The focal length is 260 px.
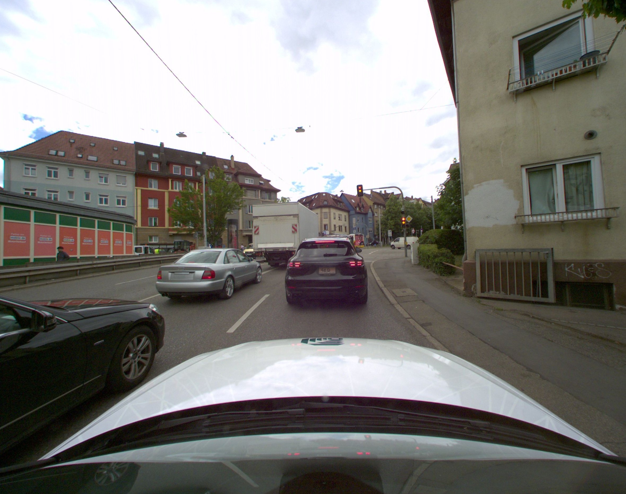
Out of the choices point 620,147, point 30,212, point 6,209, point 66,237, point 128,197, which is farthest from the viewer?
point 128,197

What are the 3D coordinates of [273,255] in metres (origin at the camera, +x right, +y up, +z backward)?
(-2.12, -0.45, -13.78)

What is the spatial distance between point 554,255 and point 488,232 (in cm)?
129

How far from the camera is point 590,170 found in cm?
504

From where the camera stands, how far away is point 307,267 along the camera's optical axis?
566 centimetres

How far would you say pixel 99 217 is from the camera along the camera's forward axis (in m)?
16.0

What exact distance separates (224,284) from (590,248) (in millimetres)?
8127

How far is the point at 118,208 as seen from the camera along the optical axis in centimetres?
4199

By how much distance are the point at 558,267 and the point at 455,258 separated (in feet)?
12.5

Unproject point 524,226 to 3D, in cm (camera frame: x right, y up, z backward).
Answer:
(472, 45, -561)

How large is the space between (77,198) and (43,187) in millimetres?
3816

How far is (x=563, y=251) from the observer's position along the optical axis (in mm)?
5252

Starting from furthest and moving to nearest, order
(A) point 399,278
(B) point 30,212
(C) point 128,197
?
1. (C) point 128,197
2. (B) point 30,212
3. (A) point 399,278

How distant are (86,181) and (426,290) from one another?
5120 cm

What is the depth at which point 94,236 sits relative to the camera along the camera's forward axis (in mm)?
15760

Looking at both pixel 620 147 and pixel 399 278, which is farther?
pixel 399 278

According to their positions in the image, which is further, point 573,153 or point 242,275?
point 242,275

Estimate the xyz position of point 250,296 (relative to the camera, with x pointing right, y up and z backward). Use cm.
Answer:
(-175, -136, -727)

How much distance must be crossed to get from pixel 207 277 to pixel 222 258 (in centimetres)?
85

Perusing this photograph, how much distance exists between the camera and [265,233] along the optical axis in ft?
44.7

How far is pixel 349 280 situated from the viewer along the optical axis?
5609mm

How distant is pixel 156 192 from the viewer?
45240 millimetres

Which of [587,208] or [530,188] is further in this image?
[530,188]
